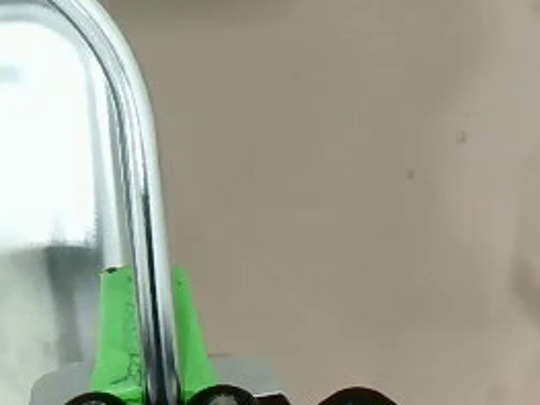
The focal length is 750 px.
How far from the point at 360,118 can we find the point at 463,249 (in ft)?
0.239

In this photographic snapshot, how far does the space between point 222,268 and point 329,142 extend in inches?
2.74

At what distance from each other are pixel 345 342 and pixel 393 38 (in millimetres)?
132

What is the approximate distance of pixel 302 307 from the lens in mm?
320

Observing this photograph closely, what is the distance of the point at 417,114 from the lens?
0.296m

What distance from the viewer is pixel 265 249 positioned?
31.3 centimetres

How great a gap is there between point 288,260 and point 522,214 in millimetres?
102

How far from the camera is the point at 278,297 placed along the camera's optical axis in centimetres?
31.9

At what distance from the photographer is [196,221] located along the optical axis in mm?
309

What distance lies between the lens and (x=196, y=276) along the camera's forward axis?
0.316 m

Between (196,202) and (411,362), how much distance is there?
0.396ft

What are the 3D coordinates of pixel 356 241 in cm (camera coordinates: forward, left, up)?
(31.1, -3.6, -1.6)

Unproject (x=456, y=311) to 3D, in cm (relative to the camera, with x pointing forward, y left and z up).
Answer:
(32.1, -8.3, -4.8)

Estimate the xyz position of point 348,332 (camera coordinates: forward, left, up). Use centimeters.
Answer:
(32.3, -3.5, -5.7)

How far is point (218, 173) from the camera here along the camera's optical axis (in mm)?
303

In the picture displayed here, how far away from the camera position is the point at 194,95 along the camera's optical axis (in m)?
0.294

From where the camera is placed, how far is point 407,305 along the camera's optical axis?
0.320 metres

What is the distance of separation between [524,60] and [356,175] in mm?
84
